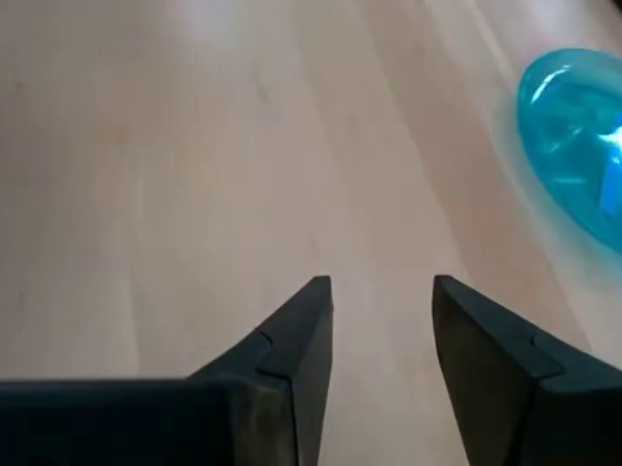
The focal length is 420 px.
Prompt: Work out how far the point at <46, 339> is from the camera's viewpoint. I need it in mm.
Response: Depth: 145 mm.

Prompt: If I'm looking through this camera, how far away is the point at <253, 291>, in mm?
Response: The point at <253, 291> sits about 166 mm away.

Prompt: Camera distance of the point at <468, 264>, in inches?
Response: 7.6 in.

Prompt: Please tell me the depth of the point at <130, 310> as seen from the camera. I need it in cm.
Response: Roughly 15.4 cm.

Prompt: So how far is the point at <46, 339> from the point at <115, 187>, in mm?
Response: That's roughly 62 mm.

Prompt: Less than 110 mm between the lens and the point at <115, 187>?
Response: No

